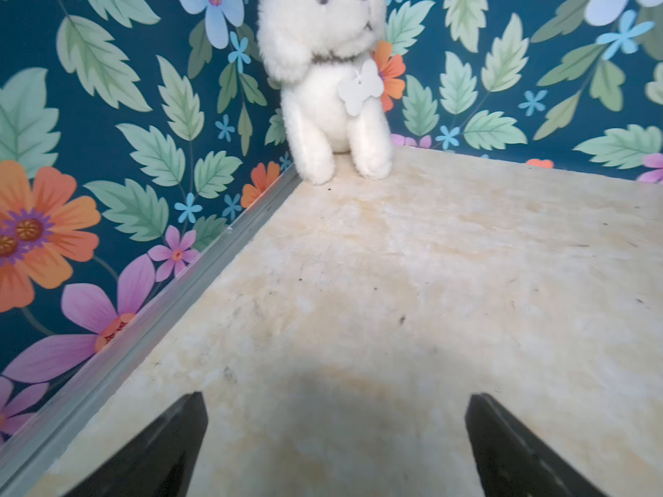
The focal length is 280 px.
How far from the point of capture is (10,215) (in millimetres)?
195

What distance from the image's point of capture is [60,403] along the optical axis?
0.703 ft

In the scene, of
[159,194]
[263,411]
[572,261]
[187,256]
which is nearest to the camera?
[263,411]

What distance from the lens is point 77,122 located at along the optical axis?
21.6 cm

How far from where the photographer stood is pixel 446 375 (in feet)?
0.600

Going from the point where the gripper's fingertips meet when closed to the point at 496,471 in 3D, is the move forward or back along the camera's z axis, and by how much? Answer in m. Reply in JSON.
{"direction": "back", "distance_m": 0.018}

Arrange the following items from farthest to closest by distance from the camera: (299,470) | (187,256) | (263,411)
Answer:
(187,256) > (263,411) > (299,470)

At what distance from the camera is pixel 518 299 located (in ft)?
0.718

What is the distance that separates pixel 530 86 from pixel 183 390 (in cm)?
46.8

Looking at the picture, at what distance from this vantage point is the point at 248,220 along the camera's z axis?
335 mm

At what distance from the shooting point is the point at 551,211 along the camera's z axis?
29.5 cm

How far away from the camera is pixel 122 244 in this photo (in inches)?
10.35

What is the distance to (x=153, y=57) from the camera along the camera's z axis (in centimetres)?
25.6

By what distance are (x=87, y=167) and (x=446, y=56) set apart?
407 millimetres

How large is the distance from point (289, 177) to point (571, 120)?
368 mm

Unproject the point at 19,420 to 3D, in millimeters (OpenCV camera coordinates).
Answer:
(-234, 121, 214)

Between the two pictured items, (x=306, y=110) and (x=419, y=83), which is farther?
(x=419, y=83)

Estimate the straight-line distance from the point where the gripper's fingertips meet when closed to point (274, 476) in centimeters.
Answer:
9.5

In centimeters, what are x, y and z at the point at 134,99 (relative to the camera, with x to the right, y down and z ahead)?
(-17.1, -12.2, 24.9)

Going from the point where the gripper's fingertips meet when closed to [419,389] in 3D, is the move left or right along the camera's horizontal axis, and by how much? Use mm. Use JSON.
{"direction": "right", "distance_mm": 54}

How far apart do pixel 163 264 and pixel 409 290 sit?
0.831ft

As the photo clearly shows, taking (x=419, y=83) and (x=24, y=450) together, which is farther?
(x=419, y=83)

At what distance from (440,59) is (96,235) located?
0.427 meters

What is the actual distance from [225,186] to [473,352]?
318 millimetres

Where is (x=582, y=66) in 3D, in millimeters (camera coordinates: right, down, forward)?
(286, -194, 307)

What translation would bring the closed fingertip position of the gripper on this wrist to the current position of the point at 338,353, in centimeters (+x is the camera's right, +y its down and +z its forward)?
(0.2, 2.0, 10.5)

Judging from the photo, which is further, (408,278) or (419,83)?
(419,83)
